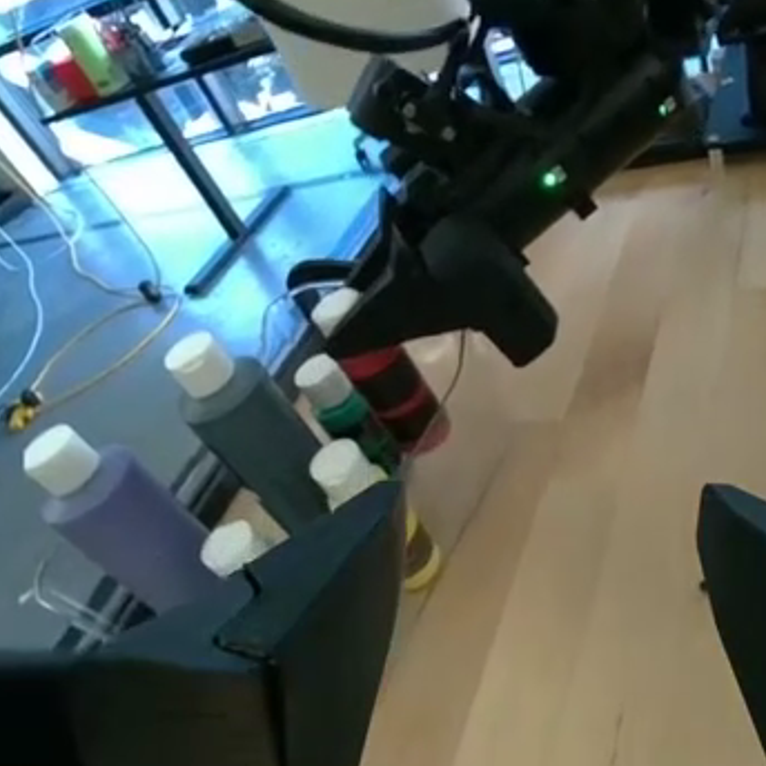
Which side of the frame, right or left, would you cut away to lose the white cap at (59, 459) while keeping the red paint bottle at (384, 377)? left
From the camera's perspective, if the gripper moves sideways to knock the white cap at (59, 459) aside, is the gripper side closest to the white cap at (59, 459) its left or right? left
Judging by the camera image, is 'the gripper is not to the right of the red paint bottle at (384, 377)' false or true? false
